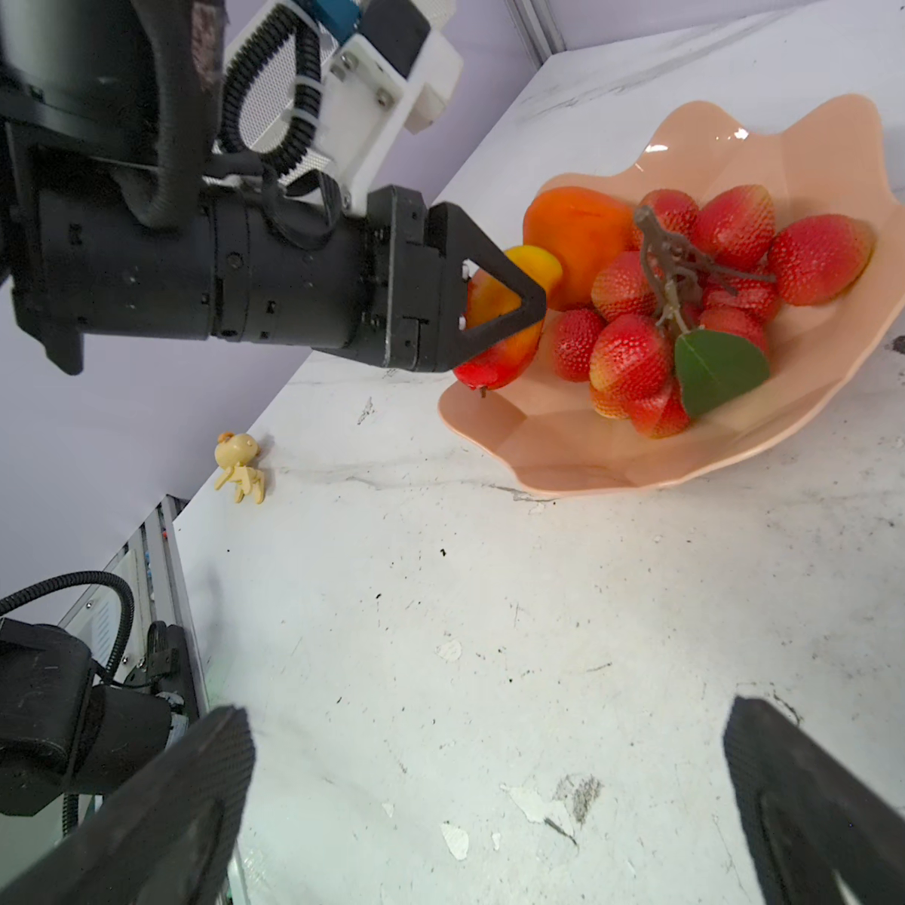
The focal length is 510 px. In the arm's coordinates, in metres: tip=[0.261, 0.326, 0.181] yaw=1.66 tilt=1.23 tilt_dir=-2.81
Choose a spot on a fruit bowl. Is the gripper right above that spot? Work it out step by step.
Fruit bowl: at (534, 422)
Where the gripper would land: (702, 807)
Error right in the image ≈ -0.044 m
Error up in the image ≈ 0.187 m
Image right, in the arm's axes = (cos(yaw), sin(yaw)) = (cos(1.66), sin(1.66)) = (-0.089, 0.996)
Image up, in the arm's axes = (-sin(yaw), cos(yaw)) = (-0.996, -0.089)
Move = error right * image right + error up * image up = -0.044 * (-0.089, 0.996) + 0.187 * (-0.996, -0.089) = (-0.182, -0.060) m
New position = tip + move = (0.261, 0.326) + (-0.182, -0.060) = (0.079, 0.266) m
Length of the move = sqrt((-0.182)^2 + (-0.060)^2) = 0.192 m
Lined up (within 0.02 m)? 0.192 >= 0.02, so no
